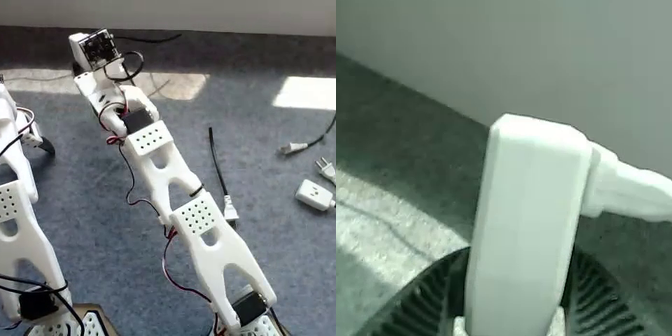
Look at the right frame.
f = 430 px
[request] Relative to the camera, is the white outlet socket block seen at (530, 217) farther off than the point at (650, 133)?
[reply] No.
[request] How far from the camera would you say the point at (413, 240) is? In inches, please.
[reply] Roughly 10.7 in.
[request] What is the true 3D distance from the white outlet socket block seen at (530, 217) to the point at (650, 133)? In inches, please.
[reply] Roughly 8.0 in.
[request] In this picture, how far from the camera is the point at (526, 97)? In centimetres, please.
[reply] Roughly 32.6 cm.
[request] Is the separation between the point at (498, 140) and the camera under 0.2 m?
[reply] Yes.
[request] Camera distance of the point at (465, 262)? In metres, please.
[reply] Roughly 0.115 m.
